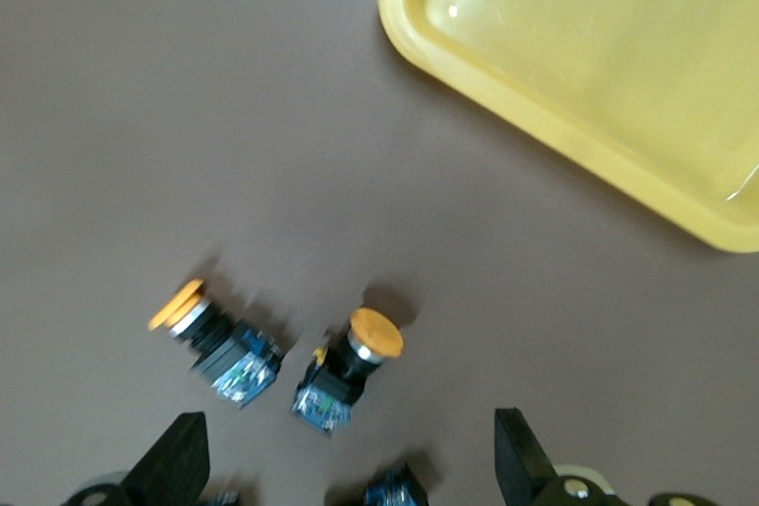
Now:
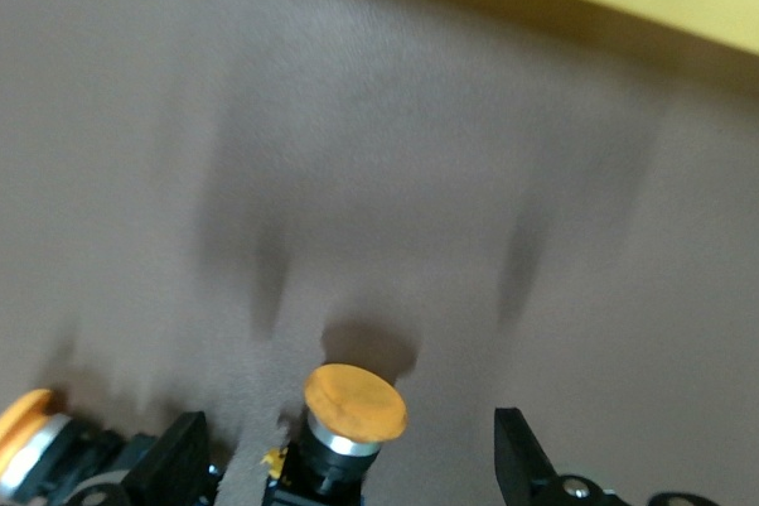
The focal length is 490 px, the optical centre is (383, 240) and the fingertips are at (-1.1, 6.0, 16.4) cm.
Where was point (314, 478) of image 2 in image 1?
[343, 368]
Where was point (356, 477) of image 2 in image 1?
[365, 374]
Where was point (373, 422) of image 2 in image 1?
[385, 345]
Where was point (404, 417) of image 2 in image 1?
[401, 347]
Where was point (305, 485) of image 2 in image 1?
[337, 370]
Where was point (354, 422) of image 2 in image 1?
[376, 342]
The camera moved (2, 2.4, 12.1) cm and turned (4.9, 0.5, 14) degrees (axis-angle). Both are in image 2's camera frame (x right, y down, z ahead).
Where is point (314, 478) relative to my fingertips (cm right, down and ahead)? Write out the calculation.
Same point in image 1: (343, 368)
Lens distortion: small
With the camera's turn undone = (343, 368) rotated by (-4.9, -0.5, -14) degrees = (376, 420)
Parallax in x = 376 - 314 = 62 px
Pixels from centre = 376 - 383 = -7 px
Depth = (focal length × move right - pixels from centre × move ahead) / parallax = (490 × 2 - (-7) × 12.1) / 62 = (980 - (-84.7)) / 62 = 1064.7 / 62 = 17.2 cm
Right of the camera = (x - centre x) × depth / focal length = (314 - 383) × 17.2 / 490 = -2.4 cm
Down from the camera = (y - centre y) × depth / focal length = (478 - 240) × 17.2 / 490 = 8.4 cm
Offset = (right, down, depth) - fingertips = (-2.4, 8.4, 17.2) - (-1.1, 6.0, 16.4) = (-1.3, 2.4, 0.8) cm
Between the fingers? no
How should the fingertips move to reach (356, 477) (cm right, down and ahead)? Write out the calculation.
Same point in image 1: (365, 374)
Lens distortion: small
With the camera's turn undone = (365, 374) rotated by (-4.9, -0.5, -14) degrees = (399, 421)
Parallax in y = 421 - 477 = -56 px
Pixels from centre = 421 - 240 = 181 px
Depth = (focal length × move down - pixels from centre × move ahead) / parallax = (490 × 2.4 - 181 × 12.1) / (-56) = (1176 - 2190.1) / (-56) = -1014.1 / (-56) = 18.1 cm
Right of the camera = (x - centre x) × depth / focal length = (356 - 383) × 18.1 / 490 = -1.0 cm
Down from the camera = (y - centre y) × depth / focal length = (477 - 240) × 18.1 / 490 = 8.8 cm
Offset = (right, down, depth) - fingertips = (-1.0, 8.8, 18.1) - (-1.1, 6.0, 16.4) = (0.1, 2.8, 1.7) cm
Between the fingers? no
